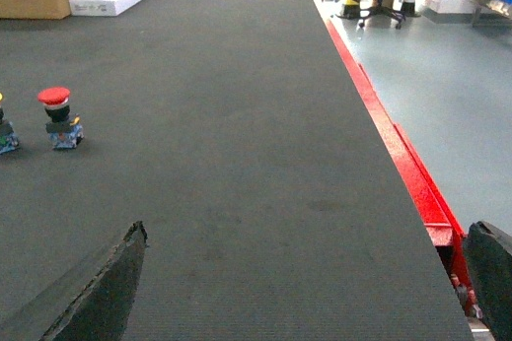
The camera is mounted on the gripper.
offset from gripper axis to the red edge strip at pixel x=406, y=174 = 163 mm right; 211 mm down
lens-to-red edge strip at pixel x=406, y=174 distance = 495 mm
